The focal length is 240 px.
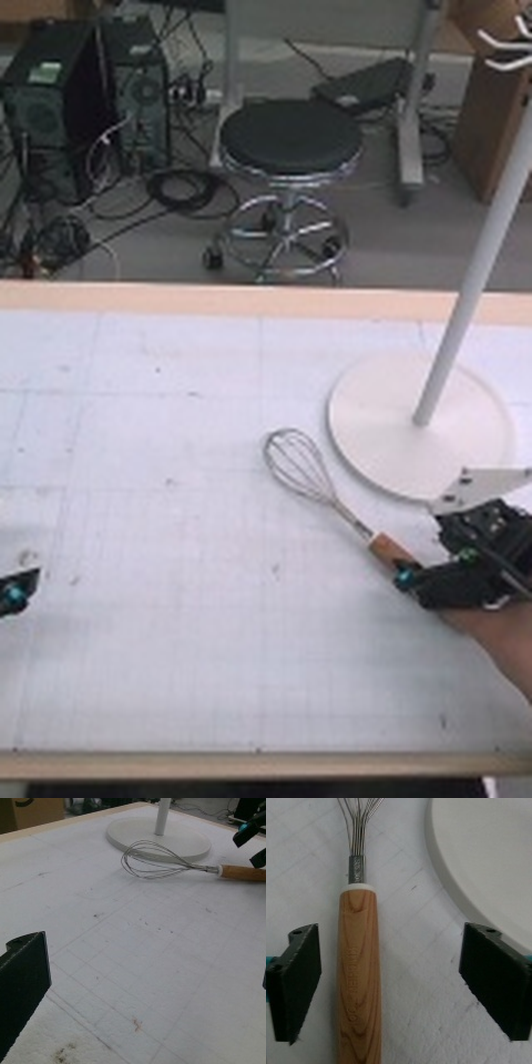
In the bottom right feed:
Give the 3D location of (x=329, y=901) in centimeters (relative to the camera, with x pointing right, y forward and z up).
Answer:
(-4.3, 14.4, 1.8)

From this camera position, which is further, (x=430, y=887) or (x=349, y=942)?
(x=430, y=887)

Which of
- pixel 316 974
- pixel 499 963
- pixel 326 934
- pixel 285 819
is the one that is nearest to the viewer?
pixel 499 963

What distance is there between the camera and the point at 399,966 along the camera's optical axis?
14.1 cm

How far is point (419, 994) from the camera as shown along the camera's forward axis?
13.8 cm

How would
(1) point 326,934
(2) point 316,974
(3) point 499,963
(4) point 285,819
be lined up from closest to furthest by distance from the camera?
(3) point 499,963
(2) point 316,974
(1) point 326,934
(4) point 285,819

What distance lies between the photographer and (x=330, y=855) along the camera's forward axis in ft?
0.511

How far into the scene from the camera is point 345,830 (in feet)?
0.542

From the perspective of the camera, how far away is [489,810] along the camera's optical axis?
18.5 cm

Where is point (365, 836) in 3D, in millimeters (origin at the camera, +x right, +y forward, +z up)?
(-24, 167, 67)

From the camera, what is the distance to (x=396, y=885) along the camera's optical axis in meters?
0.159

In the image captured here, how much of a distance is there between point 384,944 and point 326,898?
0.046m

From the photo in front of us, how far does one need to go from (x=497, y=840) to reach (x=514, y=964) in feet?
0.419

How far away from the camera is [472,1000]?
5.66 inches

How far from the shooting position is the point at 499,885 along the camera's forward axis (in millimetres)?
163

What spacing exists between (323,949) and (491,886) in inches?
4.39

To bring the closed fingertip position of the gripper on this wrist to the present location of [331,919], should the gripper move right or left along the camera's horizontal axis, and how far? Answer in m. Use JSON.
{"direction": "left", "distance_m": 0.033}

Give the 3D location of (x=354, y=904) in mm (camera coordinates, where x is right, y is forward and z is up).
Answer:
(-24, 124, 14)

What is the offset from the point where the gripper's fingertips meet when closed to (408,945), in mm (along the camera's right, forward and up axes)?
(12, 34, -3)

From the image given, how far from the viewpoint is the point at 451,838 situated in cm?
16.8

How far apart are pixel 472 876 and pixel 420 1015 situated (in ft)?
0.302

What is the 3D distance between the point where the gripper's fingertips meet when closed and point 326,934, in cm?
4.3

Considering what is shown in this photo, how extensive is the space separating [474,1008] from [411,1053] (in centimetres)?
4.4

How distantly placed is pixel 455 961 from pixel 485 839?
0.290 feet

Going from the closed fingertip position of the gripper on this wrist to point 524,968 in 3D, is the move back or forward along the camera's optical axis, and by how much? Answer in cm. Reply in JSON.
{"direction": "back", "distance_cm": 4.0}

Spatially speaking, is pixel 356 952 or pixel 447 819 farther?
pixel 447 819

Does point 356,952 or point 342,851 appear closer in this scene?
point 356,952
